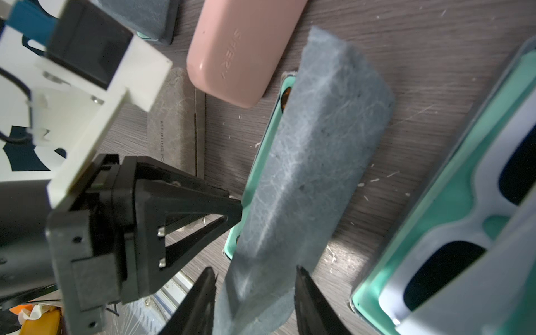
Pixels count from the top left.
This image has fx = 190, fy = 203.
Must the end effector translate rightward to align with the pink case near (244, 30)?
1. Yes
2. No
2.
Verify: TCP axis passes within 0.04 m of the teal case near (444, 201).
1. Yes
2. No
2.
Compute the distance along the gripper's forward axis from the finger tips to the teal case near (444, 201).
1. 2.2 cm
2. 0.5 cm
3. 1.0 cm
1.
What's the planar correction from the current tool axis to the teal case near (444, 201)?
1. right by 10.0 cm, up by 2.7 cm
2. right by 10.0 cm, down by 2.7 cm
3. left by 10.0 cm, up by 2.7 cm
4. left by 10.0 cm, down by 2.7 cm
1.
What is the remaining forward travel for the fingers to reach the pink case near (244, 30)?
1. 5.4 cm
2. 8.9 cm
2.
